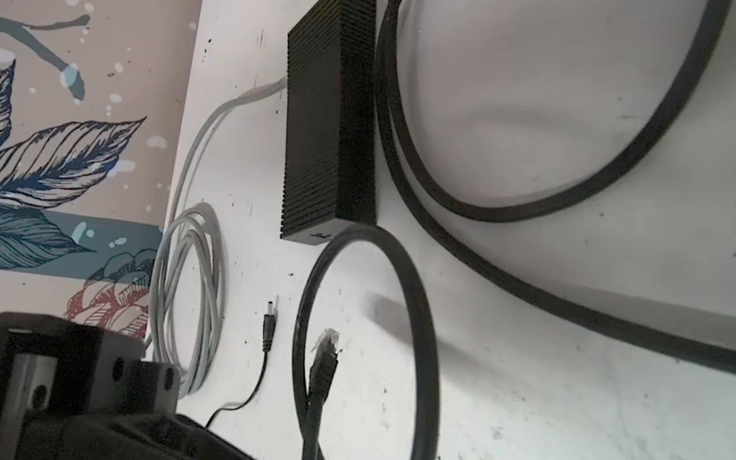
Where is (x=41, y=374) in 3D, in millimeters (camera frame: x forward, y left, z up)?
(126, 88, -36)

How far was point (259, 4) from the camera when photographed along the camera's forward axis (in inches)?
18.90

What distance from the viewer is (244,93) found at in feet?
1.571

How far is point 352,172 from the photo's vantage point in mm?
284

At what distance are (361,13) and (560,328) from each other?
210 millimetres

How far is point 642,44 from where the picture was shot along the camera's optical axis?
0.600 ft

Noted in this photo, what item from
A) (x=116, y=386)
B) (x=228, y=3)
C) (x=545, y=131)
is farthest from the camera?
(x=228, y=3)

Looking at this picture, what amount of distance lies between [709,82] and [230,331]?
0.375 metres

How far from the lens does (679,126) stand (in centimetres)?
17.0

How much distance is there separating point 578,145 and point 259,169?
0.963 feet

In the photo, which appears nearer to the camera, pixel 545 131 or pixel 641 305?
pixel 641 305

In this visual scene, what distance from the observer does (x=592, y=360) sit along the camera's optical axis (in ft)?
0.589

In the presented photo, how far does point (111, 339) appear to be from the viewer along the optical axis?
15.0 cm

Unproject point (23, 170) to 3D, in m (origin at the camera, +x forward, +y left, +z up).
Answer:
(0.617, 0.450, 0.072)

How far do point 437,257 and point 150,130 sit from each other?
0.582 m

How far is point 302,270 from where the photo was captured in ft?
1.140

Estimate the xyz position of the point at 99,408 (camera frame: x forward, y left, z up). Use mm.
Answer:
(146, 83, -51)

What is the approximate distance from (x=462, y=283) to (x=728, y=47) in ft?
0.395

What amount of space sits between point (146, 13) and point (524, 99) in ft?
2.049

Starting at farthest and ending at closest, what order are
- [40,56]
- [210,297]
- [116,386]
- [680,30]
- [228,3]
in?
1. [40,56]
2. [228,3]
3. [210,297]
4. [680,30]
5. [116,386]

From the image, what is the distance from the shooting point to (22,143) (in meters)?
0.612

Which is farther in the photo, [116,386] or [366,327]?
[366,327]

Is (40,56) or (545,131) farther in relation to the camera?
(40,56)
